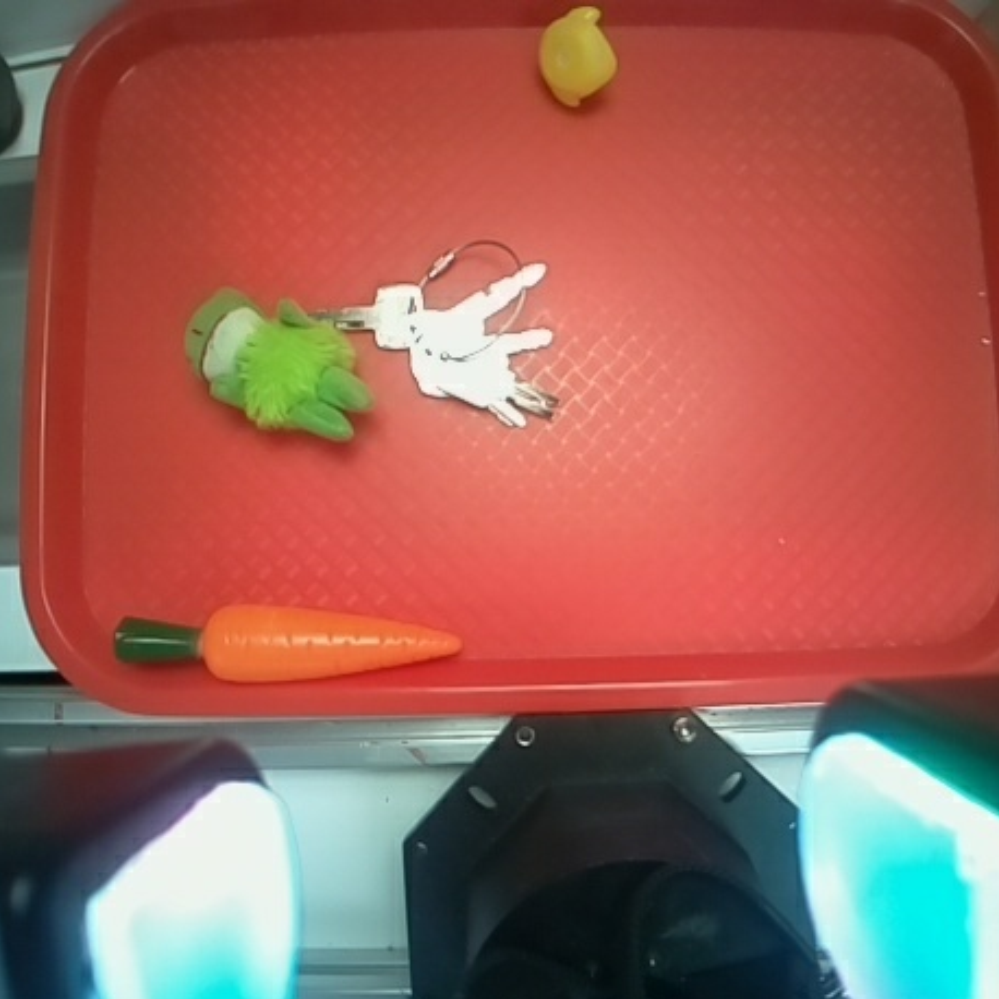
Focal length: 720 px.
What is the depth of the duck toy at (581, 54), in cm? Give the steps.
True span: about 3.0 cm
Endpoints: (539, 70), (609, 45)
Apparent span = sqrt((609 - 539)^2 + (70 - 45)^2) = 74 px
Depth = focal length * true span / apparent span = 720 * 3.0 / 74 = 29.2 cm
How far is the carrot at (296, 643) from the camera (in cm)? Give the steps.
True span: about 12.7 cm
Endpoints: (114, 643), (459, 643)
Apparent span = 459 - 114 = 345 px
Depth = focal length * true span / apparent span = 720 * 12.7 / 345 = 26.5 cm
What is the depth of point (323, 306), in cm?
28.8
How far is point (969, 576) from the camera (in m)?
0.29
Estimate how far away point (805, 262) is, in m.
0.29
